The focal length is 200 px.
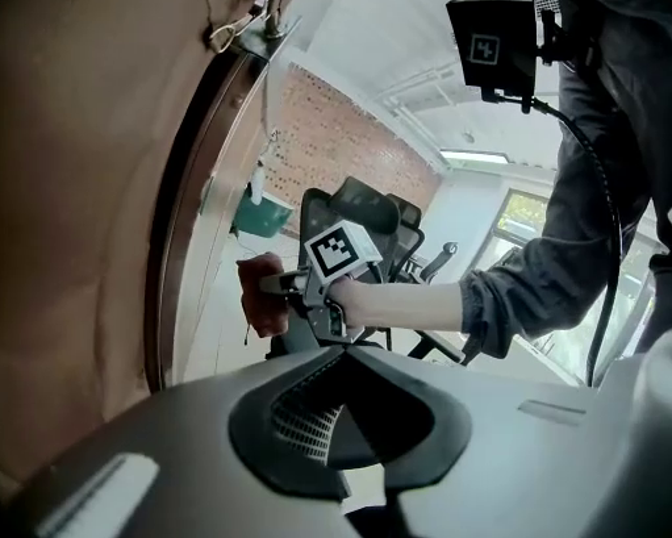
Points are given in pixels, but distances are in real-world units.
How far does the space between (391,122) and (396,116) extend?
148 mm

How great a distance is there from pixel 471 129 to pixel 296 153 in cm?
276.6

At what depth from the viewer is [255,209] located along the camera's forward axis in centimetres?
248.1

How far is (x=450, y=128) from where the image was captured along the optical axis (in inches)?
96.99

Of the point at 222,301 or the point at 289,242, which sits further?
the point at 289,242

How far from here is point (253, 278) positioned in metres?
0.330

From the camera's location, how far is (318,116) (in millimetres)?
2523

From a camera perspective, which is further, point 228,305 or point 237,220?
point 237,220

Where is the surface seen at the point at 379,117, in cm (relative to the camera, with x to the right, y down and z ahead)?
(72.0, -256.4, 277.1)

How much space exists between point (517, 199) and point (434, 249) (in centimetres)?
182.9

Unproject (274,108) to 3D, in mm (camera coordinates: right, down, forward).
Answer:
(-165, -410, 408)

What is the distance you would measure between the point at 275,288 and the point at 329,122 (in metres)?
3.262

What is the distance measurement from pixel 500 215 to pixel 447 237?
1067 mm

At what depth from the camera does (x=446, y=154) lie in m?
2.773

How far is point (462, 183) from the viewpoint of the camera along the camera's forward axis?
3401 millimetres

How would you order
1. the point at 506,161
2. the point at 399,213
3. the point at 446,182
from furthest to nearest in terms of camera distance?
the point at 446,182, the point at 506,161, the point at 399,213

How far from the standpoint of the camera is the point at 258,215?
99.99 inches

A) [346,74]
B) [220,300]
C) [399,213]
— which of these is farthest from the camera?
[346,74]

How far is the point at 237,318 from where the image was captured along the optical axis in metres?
1.211

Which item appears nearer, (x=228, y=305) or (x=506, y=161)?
(x=228, y=305)

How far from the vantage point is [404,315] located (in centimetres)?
25.4

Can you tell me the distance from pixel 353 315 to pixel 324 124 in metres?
3.285

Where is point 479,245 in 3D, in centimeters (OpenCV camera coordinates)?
(249.9, -37.6, 297.1)
